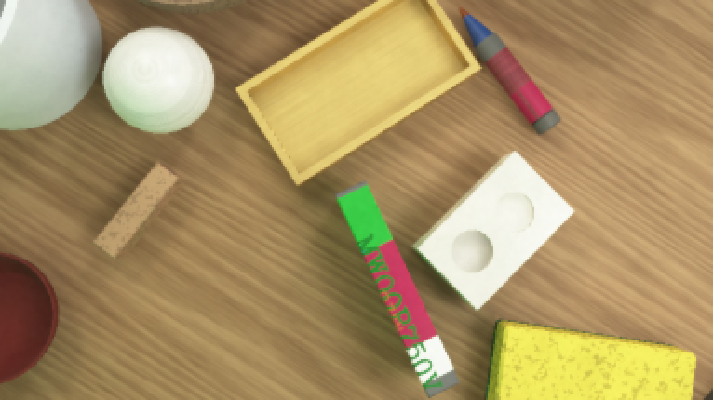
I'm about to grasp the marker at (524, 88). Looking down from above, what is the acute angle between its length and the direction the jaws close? about 53 degrees
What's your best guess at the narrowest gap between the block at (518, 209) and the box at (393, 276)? about 1.0 centimeters
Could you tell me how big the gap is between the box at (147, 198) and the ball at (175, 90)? about 1.6 centimeters
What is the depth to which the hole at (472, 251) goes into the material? about 0.8 centimeters
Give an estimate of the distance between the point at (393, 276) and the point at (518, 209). about 8.0 centimeters
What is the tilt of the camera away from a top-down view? about 2 degrees
